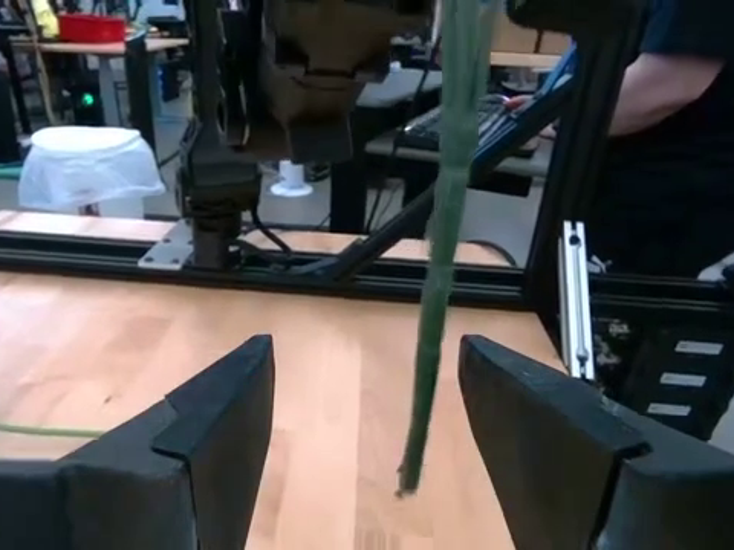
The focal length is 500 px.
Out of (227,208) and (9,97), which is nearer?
(227,208)

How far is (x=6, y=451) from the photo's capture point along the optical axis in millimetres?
323

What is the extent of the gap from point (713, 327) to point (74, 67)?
448.0 cm

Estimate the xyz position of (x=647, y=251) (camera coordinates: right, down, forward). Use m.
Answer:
(0.471, -0.040, 0.875)

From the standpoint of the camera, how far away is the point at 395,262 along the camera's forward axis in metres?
0.603

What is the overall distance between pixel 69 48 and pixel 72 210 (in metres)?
2.067

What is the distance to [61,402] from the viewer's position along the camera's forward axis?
1.216 feet

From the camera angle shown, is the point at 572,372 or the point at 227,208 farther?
the point at 227,208

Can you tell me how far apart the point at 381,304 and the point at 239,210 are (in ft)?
0.612

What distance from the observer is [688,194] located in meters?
0.816

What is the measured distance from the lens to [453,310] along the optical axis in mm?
549

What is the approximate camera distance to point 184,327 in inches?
18.80

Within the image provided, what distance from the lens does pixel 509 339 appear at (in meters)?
0.508

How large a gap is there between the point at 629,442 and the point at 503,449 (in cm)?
3.0

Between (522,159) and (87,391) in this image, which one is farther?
(522,159)

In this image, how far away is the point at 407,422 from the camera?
38.8 centimetres

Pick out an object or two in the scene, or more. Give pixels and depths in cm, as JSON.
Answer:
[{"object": "person", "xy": [708, 124], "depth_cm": 79.4}]

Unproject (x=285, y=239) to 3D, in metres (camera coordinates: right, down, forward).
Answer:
(-0.112, -0.049, 0.668)
